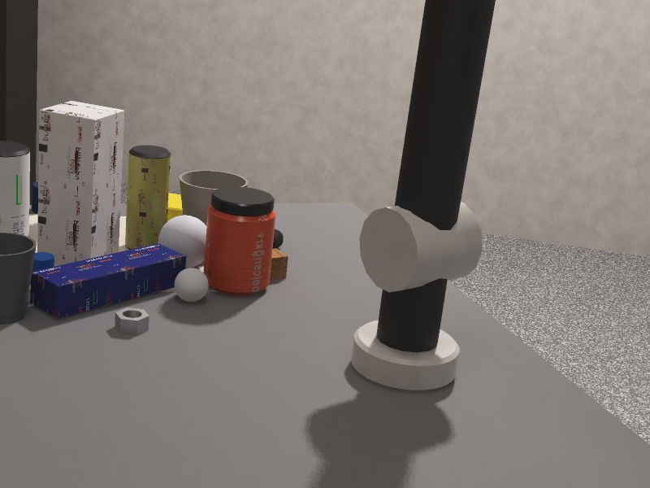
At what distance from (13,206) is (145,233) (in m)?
0.17

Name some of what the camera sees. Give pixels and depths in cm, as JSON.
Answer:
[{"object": "jar", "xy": [239, 240], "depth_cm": 119.6}, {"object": "ball", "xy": [191, 285], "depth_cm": 117.6}]

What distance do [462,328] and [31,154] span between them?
307.2 centimetres

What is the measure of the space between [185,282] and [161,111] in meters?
3.27

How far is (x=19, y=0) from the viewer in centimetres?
374.6

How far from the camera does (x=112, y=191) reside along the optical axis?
48.43 inches

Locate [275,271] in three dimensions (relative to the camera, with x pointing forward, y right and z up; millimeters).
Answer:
(1291, -62, -34)

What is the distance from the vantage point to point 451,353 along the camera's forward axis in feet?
3.45

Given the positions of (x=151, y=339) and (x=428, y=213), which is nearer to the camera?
(x=428, y=213)

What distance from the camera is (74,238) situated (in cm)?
120.9

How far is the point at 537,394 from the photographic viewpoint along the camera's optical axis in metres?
1.06

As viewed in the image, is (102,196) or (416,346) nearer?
(416,346)

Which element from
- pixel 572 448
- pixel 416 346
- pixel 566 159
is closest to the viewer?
pixel 572 448

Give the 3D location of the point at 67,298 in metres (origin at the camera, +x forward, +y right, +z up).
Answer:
(1.109, -0.280, -0.059)

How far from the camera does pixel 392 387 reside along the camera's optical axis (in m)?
1.04

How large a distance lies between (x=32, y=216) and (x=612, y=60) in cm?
311.4

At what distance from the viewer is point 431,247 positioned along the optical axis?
99.2 centimetres

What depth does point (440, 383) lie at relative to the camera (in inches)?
41.09
